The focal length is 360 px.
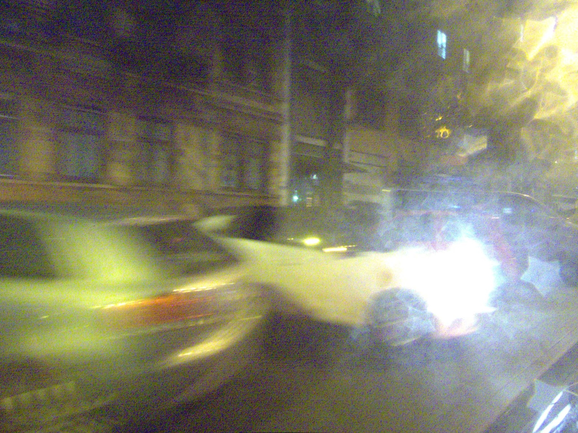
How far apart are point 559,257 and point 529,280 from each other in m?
0.78

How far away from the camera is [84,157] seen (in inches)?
571

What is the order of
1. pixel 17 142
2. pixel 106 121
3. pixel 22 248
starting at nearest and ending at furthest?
pixel 22 248
pixel 17 142
pixel 106 121

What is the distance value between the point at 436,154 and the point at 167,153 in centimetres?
1716

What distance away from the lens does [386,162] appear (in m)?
19.1

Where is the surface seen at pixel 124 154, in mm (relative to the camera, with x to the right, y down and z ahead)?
(-4801, -1755, 10438)

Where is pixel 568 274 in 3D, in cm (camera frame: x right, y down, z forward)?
(590, 117, 762)

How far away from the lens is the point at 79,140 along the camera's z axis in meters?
14.4

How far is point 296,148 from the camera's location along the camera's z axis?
15.3m

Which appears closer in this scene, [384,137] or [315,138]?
[315,138]

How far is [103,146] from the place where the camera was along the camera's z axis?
10149 mm

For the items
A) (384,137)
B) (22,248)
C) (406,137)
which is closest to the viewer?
(22,248)

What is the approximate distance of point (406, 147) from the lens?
66.3 feet

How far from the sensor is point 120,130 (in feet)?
33.7

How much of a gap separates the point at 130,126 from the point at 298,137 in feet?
23.2

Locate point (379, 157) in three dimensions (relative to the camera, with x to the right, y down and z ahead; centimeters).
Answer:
(478, -301, 1884)

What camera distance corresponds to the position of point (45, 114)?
9145 mm

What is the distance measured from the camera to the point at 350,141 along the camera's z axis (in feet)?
56.2

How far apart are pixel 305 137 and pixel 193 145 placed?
547 cm

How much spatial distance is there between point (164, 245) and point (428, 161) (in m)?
21.7

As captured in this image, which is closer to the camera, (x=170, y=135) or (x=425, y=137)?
(x=170, y=135)

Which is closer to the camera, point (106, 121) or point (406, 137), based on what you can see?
point (106, 121)

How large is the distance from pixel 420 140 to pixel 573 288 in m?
15.2
